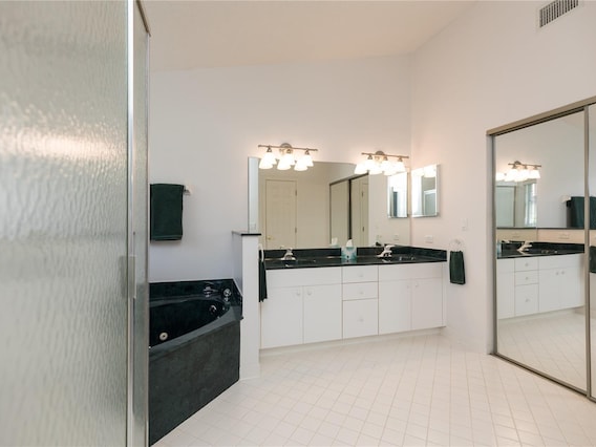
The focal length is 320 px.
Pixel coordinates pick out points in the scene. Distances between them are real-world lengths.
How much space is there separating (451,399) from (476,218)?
1576 millimetres

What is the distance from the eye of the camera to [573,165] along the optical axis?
2252mm

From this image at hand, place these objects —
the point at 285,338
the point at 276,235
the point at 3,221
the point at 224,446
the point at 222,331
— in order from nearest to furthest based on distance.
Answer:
1. the point at 3,221
2. the point at 224,446
3. the point at 222,331
4. the point at 285,338
5. the point at 276,235

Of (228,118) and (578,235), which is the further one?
(228,118)

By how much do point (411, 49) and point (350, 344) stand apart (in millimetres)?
3287

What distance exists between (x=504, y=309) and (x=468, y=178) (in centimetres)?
120

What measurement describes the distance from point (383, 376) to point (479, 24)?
3.13 m

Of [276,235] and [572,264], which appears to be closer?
[572,264]

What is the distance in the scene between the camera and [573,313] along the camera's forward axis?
2246mm

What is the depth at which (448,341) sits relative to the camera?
126 inches

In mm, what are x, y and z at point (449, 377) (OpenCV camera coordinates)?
(1146, 1161, 2430)

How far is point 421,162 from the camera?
3.67m

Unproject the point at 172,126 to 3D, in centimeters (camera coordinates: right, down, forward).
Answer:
(-117, -91, 301)

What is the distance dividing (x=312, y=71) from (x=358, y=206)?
5.03 ft

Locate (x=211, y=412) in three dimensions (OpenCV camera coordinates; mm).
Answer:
(-530, 1159, 1969)

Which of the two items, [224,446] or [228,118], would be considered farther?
[228,118]

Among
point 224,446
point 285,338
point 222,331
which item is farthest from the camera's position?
point 285,338

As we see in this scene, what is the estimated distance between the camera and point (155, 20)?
2.21m

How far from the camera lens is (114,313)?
0.91 meters

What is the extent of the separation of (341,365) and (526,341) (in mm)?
1526

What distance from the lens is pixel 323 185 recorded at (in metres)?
3.52

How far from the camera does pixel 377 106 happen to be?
3.68m

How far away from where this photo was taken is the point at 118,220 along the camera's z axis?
3.05ft
